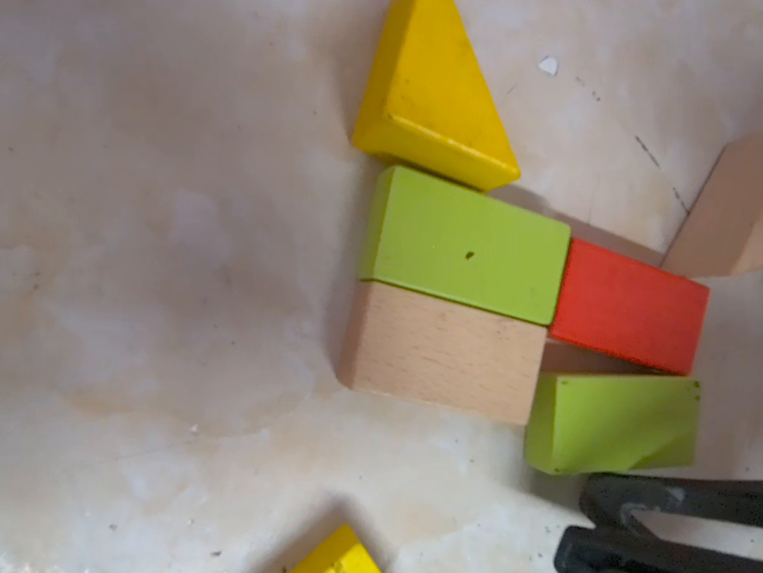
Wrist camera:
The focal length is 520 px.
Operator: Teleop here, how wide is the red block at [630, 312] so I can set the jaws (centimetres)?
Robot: About 2.9 cm across.
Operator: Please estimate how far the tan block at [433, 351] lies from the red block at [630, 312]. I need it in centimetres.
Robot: I'd say 7.0 cm.
